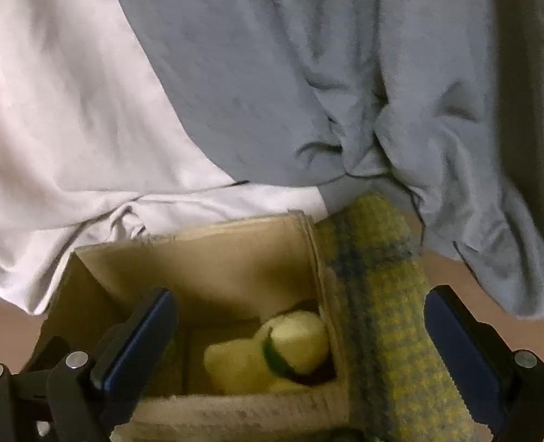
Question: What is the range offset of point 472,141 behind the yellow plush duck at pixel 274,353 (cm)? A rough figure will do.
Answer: 6 cm

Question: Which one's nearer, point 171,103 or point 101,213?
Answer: Point 171,103

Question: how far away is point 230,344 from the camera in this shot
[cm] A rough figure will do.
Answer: 28 cm

